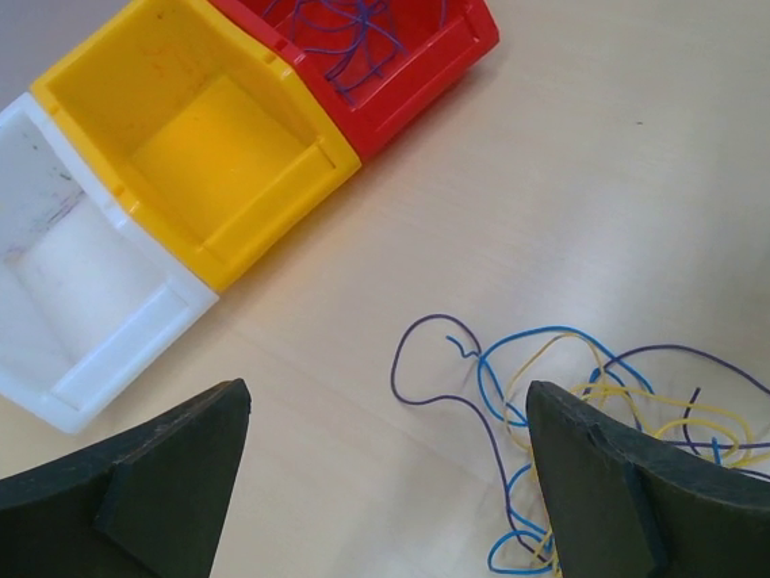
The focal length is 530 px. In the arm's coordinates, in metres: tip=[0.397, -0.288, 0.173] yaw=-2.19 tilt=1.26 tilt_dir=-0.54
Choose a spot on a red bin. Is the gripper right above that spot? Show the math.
Red bin: at (374, 60)
Spot straight below the gripper: (463, 458)
Offset right in the image ≈ -0.050 m
Offset up in the image ≈ 0.284 m
Image right, in the arm's axes = (cos(yaw), sin(yaw)) = (cos(-2.19), sin(-2.19)) = (-0.580, -0.814)
Image up, in the arm's axes = (-sin(yaw), cos(yaw)) = (0.814, -0.580)
Move = offset right × image right + offset up × image up = -0.050 × (-0.580, -0.814) + 0.284 × (0.814, -0.580) = (0.260, -0.124) m
Target = tip + move = (0.397, -0.288) + (0.260, -0.124) = (0.657, -0.412) m
Distance to move = √(0.260² + (-0.124)²) = 0.288 m
Lined up (within 0.02 m)? 0.288 ≥ 0.02, so no
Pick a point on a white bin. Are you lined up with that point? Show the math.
White bin: at (80, 298)
Spot straight below the gripper: (463, 458)
Offset right in the image ≈ -0.267 m
Offset up in the image ≈ 0.118 m
Image right, in the arm's axes = (cos(yaw), sin(yaw)) = (cos(-2.19), sin(-2.19)) = (-0.580, -0.814)
Image up, in the arm's axes = (-sin(yaw), cos(yaw)) = (0.814, -0.580)
Move = offset right × image right + offset up × image up = -0.267 × (-0.580, -0.814) + 0.118 × (0.814, -0.580) = (0.251, 0.149) m
Target = tip + move = (0.397, -0.288) + (0.251, 0.149) = (0.648, -0.139) m
Distance to move = √(0.251² + 0.149²) = 0.292 m
Lined up (within 0.02 m)? 0.292 ≥ 0.02, so no
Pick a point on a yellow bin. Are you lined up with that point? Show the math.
Yellow bin: at (206, 136)
Spot straight below the gripper: (463, 458)
Offset right in the image ≈ -0.180 m
Offset up in the image ≈ 0.241 m
Image right, in the arm's axes = (cos(yaw), sin(yaw)) = (cos(-2.19), sin(-2.19)) = (-0.580, -0.814)
Image up, in the arm's axes = (-sin(yaw), cos(yaw)) = (0.814, -0.580)
Move = offset right × image right + offset up × image up = -0.180 × (-0.580, -0.814) + 0.241 × (0.814, -0.580) = (0.301, 0.007) m
Target = tip + move = (0.397, -0.288) + (0.301, 0.007) = (0.698, -0.281) m
Distance to move = √(0.301² + 0.007²) = 0.301 m
Lined up (within 0.02 m)? 0.301 ≥ 0.02, so no
